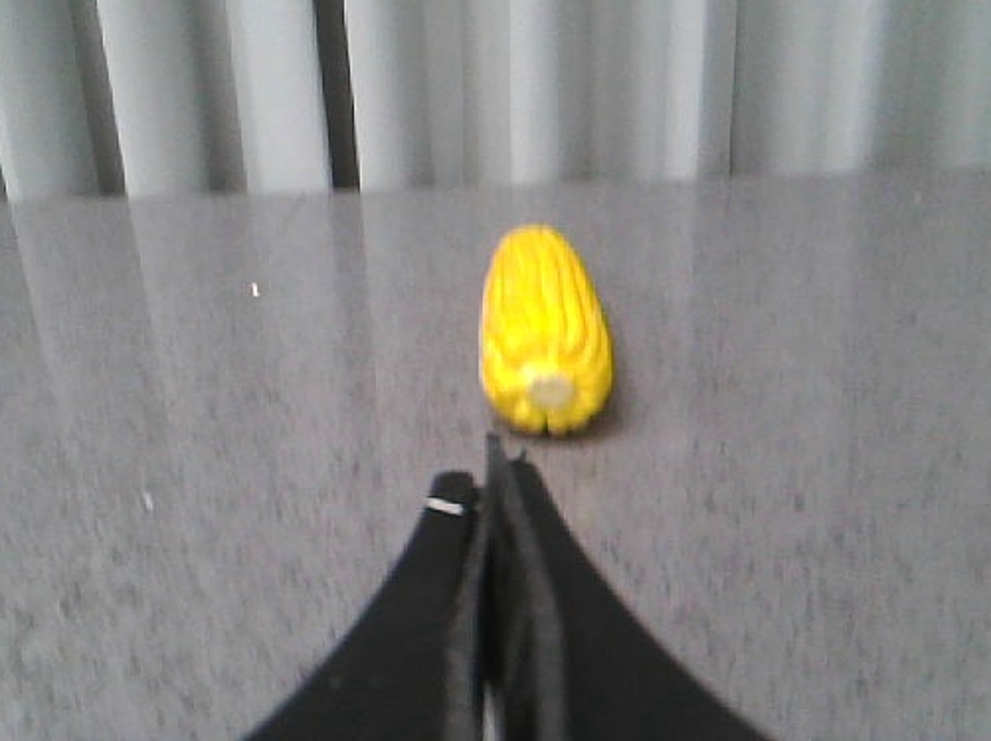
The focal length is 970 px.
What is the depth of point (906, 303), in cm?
48.5
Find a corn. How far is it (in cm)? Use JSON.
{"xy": [542, 336], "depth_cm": 35.9}
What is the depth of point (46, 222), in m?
0.679
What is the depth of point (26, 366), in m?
0.449
